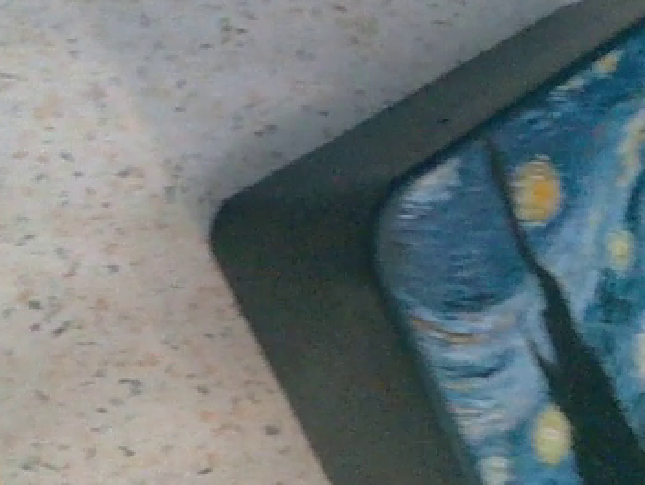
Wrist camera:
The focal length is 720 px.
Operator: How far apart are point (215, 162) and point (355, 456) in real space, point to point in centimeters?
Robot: roughly 8.0 cm
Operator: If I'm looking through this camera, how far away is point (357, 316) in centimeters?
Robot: roughly 13.0 cm
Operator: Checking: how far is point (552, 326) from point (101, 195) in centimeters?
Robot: roughly 10.4 cm
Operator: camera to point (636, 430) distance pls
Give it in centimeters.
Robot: roughly 15.4 cm
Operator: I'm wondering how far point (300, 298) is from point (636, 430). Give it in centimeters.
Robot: roughly 7.7 cm
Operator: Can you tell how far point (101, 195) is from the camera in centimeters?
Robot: roughly 16.8 cm
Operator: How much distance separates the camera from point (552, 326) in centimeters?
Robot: roughly 14.0 cm
